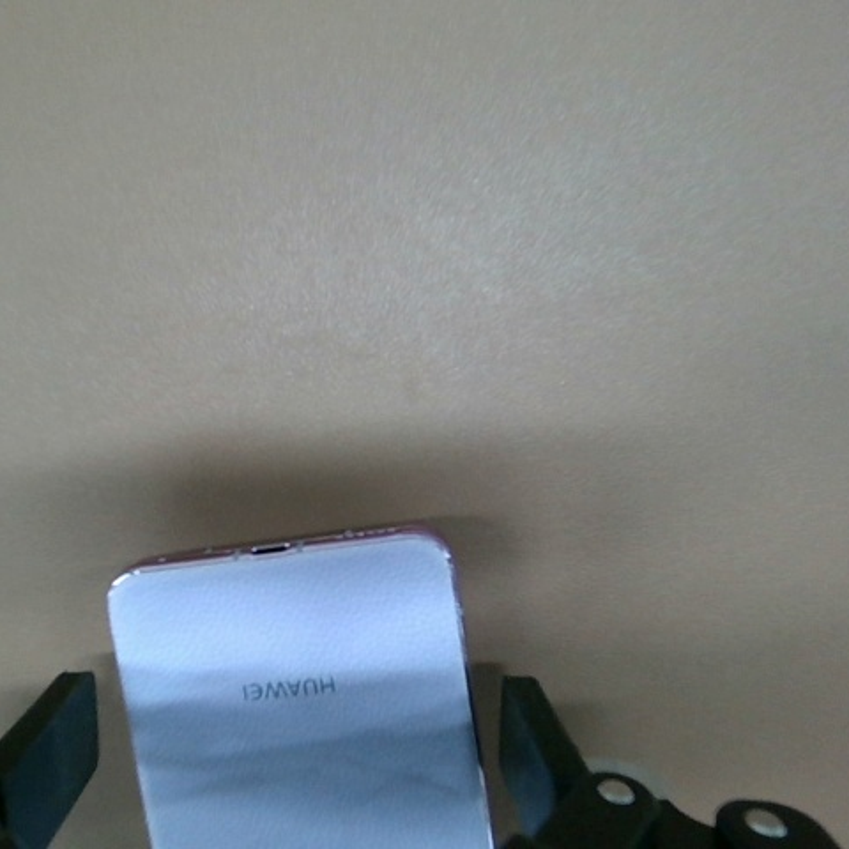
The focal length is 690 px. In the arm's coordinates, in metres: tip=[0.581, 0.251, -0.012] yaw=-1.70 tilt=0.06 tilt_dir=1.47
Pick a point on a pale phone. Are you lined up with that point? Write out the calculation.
Pale phone: at (298, 690)
Where the gripper would land: (300, 691)
Offset right in the picture: about 0.002 m
Offset up in the picture: about 0.012 m
Picture right, in the arm's axes = (cos(yaw), sin(yaw)) = (cos(-1.70), sin(-1.70)) = (-0.129, -0.992)
Picture up, in the arm's axes = (-sin(yaw), cos(yaw)) = (0.992, -0.129)
Move = offset right * picture right + offset up * picture up = 0.002 * (-0.129, -0.992) + 0.012 * (0.992, -0.129) = (0.012, -0.004) m
Goal = tip + move = (0.581, 0.251) + (0.012, -0.004) = (0.593, 0.247) m
Distance to move = sqrt(0.012^2 + (-0.004)^2) = 0.013 m
Lined up (within 0.02 m)? 0.013 < 0.02, so yes
